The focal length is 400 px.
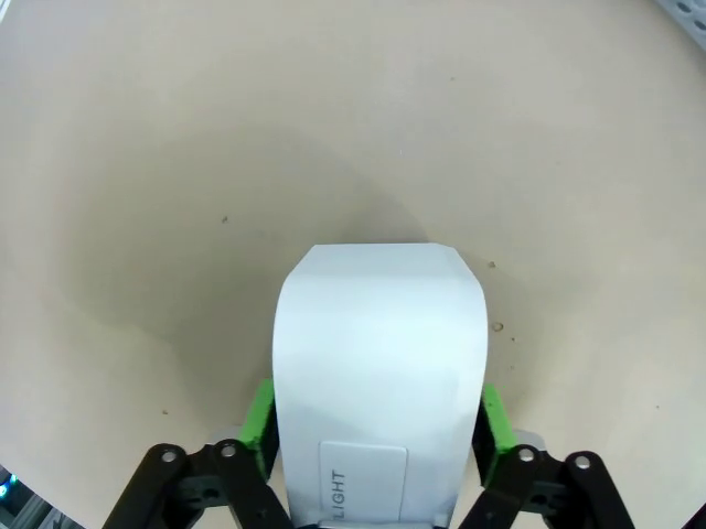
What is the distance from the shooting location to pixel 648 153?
0.130 m

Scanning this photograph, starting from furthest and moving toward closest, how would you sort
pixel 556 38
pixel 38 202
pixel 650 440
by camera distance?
pixel 650 440 → pixel 38 202 → pixel 556 38

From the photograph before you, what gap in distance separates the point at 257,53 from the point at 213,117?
2.9 centimetres

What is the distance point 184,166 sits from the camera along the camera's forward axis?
0.464 feet

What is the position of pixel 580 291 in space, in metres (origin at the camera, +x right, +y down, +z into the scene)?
(0.094, 0.008, 0.147)

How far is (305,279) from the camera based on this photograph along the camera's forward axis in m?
0.087

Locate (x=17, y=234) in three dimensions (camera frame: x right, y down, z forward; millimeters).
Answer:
(-174, -20, 153)

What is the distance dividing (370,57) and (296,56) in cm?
2.7

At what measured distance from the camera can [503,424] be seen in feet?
0.363

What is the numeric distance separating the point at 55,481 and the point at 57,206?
0.693ft

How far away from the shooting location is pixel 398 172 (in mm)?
139

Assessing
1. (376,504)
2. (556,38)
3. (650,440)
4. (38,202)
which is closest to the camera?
(376,504)

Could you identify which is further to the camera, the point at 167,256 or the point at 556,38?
the point at 167,256

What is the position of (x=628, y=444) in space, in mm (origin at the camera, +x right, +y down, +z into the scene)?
(152, 96, 170)

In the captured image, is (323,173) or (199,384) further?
(199,384)

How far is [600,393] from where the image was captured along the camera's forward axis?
0.161 meters

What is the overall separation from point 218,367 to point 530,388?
0.451ft

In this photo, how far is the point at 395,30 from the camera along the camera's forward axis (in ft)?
0.408

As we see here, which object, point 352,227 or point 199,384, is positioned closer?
point 352,227

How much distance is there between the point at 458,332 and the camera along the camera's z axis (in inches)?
3.12

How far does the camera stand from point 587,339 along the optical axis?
0.153m

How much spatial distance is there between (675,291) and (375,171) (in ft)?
0.496

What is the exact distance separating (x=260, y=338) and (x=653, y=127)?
0.189 m
